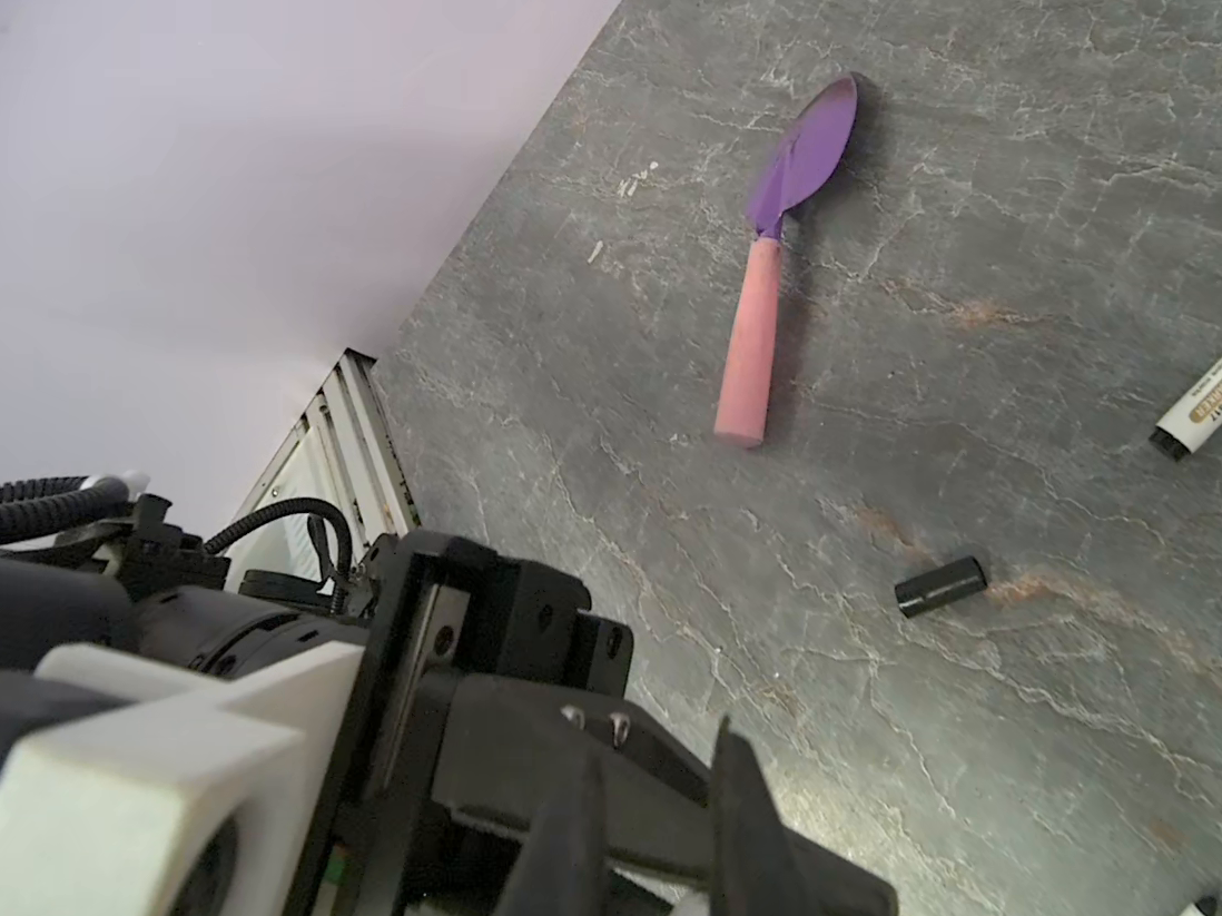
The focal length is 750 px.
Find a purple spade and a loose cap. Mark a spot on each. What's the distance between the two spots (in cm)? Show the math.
Purple spade: pixel (749, 348), depth ~ 38.1 cm
Loose cap: pixel (939, 585), depth ~ 29.8 cm
Offset in the image plane ~ 11.0 cm
Depth offset = 38.1 - 29.8 = 8.3 cm
Total distance = sqrt(offset in the image plane**2 + depth offset**2) = sqrt(11.0**2 + 8.3**2) = 13.8 cm
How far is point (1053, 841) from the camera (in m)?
0.26
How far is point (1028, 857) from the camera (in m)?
0.26
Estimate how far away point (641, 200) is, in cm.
50.9
